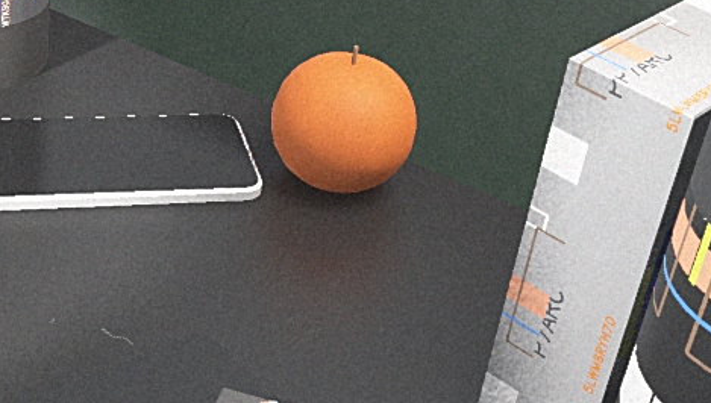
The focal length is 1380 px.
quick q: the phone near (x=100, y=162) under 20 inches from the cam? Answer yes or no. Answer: no
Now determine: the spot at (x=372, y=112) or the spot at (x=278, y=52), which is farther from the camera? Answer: spot at (x=278, y=52)
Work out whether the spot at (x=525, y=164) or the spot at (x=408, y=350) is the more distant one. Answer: spot at (x=525, y=164)
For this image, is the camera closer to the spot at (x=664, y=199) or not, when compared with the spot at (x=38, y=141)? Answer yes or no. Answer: yes
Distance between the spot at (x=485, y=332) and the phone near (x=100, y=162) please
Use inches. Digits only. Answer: 8
